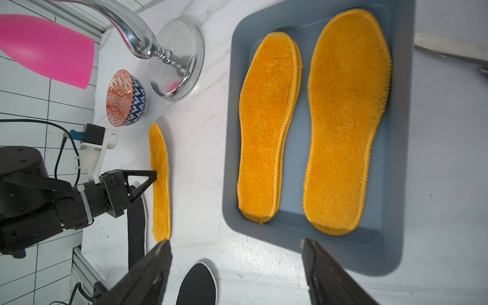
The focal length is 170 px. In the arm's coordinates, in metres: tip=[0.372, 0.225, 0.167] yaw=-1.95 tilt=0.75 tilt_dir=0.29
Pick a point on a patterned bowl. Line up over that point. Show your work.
Patterned bowl: pixel (136, 103)
Where the gripper would land: (296, 205)
Error right in the picture: about -0.309 m
Error up in the picture: about 0.172 m
Picture right, in the arm's axes = (cos(yaw), sin(yaw)) = (cos(-1.95), sin(-1.95)) = (-0.370, -0.929)
Picture up, in the arm's axes = (-sin(yaw), cos(yaw)) = (0.929, -0.370)
Move = error right * picture right + error up * picture up = -0.309 * (-0.370, -0.929) + 0.172 * (0.929, -0.370) = (0.274, 0.223) m
New position = tip + move = (0.372, 0.225) + (0.274, 0.223) = (0.646, 0.448) m
Length of the move = sqrt(0.274^2 + 0.223^2) = 0.353 m
Lined up already (within 0.02 m)? 0.353 >= 0.02, so no
